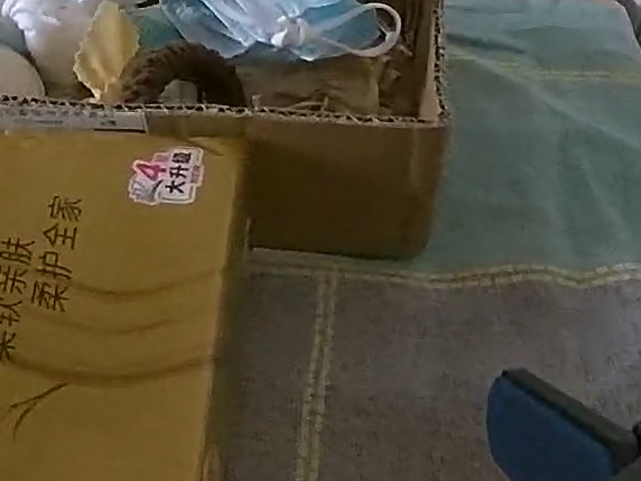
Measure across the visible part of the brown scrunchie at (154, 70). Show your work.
Physical size ≈ 4.1 cm
Opposite edges: (121, 73), (238, 75)
Size in the image = √((238 − 121)² + (75 − 73)²) = 117 px
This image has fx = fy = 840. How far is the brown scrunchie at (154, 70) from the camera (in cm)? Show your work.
Depth = focal length × physical size ÷ size in the image = 840 × 4.1 ÷ 117 = 29.4 cm
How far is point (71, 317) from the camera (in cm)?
20.2
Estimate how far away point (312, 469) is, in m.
0.23
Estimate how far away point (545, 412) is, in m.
0.11
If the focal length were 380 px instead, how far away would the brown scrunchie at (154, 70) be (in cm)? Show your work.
Depth = focal length × physical size ÷ size in the image = 380 × 4.1 ÷ 117 = 13.3 cm
